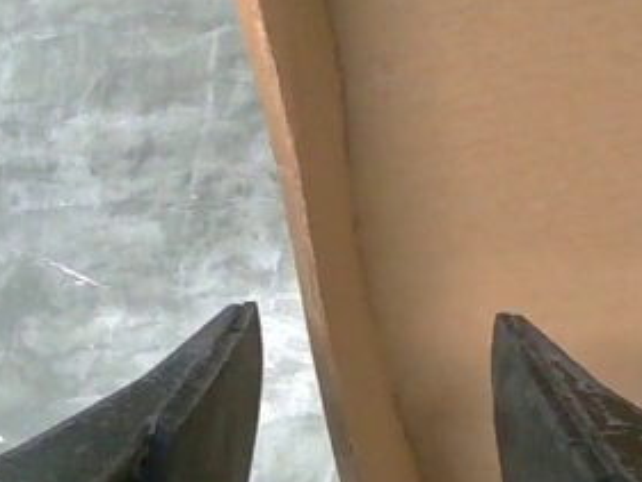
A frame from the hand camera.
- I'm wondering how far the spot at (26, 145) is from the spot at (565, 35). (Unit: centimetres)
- About 13.1 cm apart.
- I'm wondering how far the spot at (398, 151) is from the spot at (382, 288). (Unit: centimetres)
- About 3.4 cm apart.
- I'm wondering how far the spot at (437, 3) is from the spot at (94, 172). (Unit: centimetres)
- About 9.2 cm apart.
